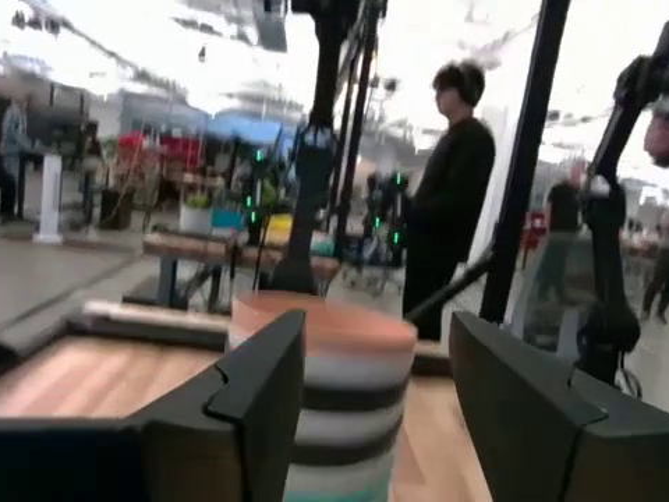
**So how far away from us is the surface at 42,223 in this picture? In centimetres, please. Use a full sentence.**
From the viewpoint of this photo, the surface at 42,223 is 523.1 cm away.

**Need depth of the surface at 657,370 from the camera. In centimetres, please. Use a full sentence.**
The surface at 657,370 appears at a camera distance of 380.3 cm.

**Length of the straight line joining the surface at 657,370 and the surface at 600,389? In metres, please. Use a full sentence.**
The estimated distance from the surface at 600,389 to the surface at 657,370 is 4.751 m.

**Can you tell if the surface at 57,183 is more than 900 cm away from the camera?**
no

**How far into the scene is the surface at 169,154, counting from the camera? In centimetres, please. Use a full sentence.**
From the lens, the surface at 169,154 is about 533.3 cm away.

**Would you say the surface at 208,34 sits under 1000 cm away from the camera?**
yes

